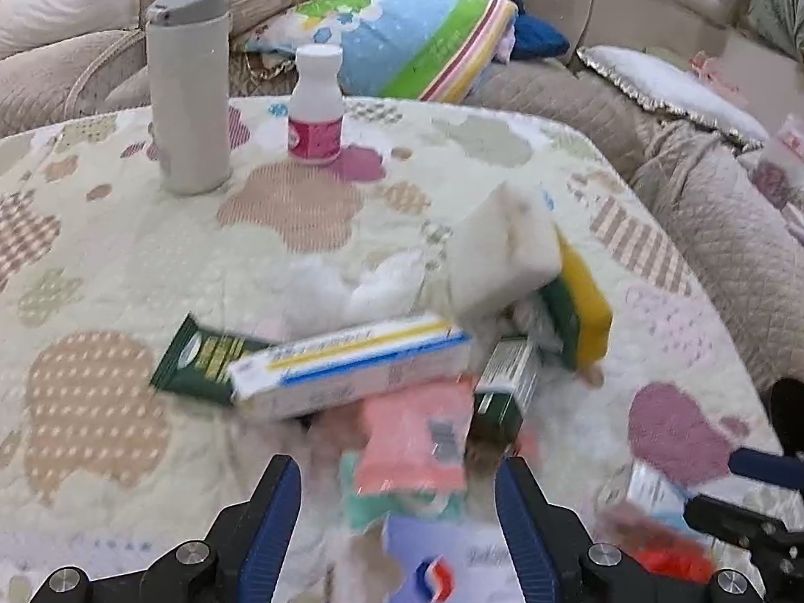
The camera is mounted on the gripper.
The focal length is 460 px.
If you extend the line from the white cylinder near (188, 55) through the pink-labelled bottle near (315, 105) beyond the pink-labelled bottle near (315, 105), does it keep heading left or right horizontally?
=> right
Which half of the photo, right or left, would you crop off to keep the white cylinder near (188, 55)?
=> right
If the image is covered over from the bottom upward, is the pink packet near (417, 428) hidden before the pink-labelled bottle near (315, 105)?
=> yes
